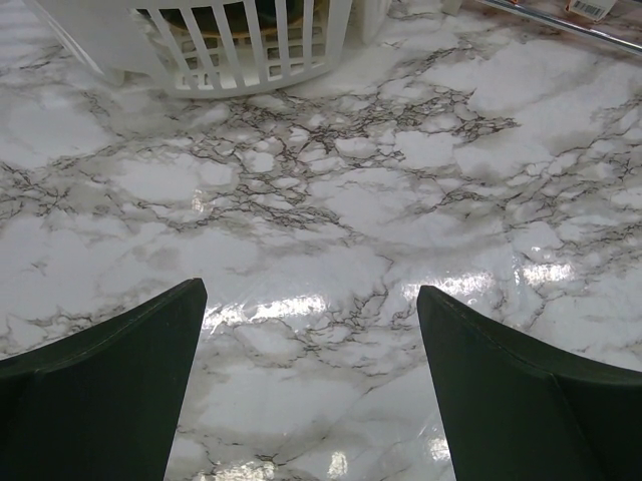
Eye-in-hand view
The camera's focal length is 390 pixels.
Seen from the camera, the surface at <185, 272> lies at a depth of 34.8cm.
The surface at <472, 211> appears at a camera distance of 36.4cm.
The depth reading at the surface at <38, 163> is 37.5cm.
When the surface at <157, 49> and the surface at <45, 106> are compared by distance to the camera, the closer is the surface at <157, 49>.
